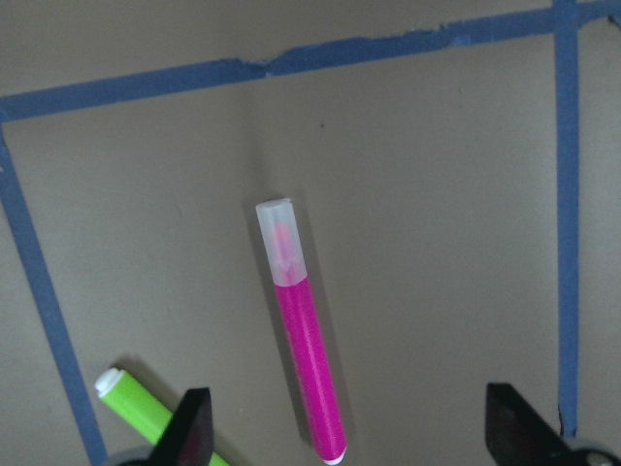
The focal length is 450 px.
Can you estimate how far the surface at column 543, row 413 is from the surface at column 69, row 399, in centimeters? 22.5 centimeters
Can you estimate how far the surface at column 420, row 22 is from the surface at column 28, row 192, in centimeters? 16.7 centimeters
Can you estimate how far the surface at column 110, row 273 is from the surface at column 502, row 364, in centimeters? 18.1 centimeters
